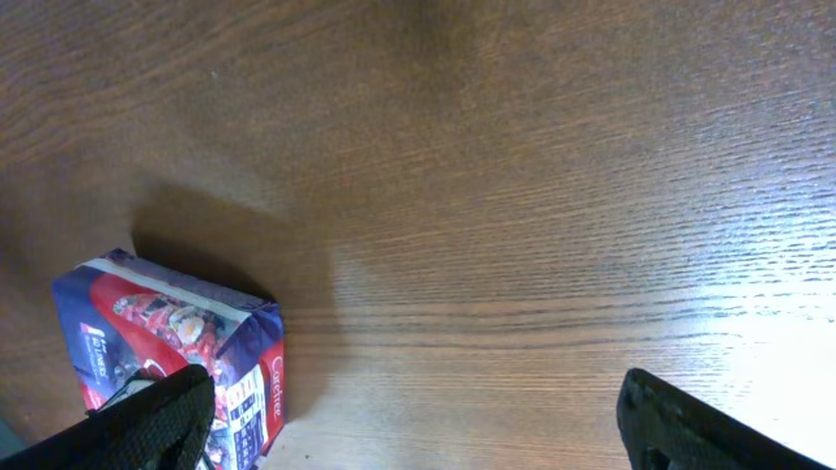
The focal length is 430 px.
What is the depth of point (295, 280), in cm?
24.4
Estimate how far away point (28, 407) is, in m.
0.459
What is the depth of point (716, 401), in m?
0.189
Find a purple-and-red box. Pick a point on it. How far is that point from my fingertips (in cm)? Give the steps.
Where the fingertips would meet: pixel (413, 389), depth ~ 9.5 cm
Purple-and-red box: pixel (152, 320), depth ~ 22.1 cm
Forward = object depth - fingertip depth = 22.1 - 9.5 = 12.6 cm
Right of the fingertips ~ -13.7 cm
Down from the fingertips ~ 1.1 cm
Straight-line distance = sqrt(forward**2 + right**2 + down**2) = sqrt(12.6**2 + (-13.7)**2 + 1.1**2) = 18.6 cm
